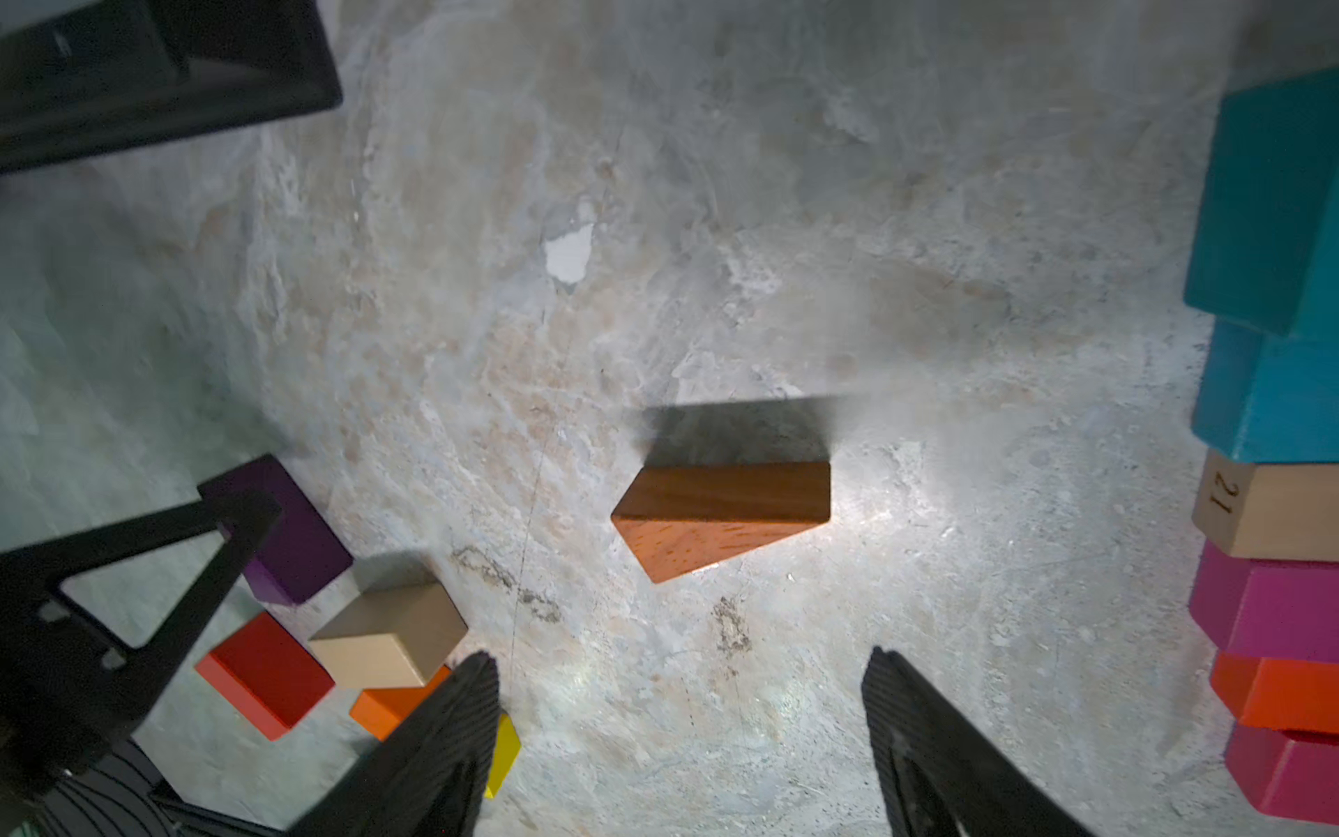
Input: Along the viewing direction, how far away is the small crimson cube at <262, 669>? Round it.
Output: It's 25 centimetres away.
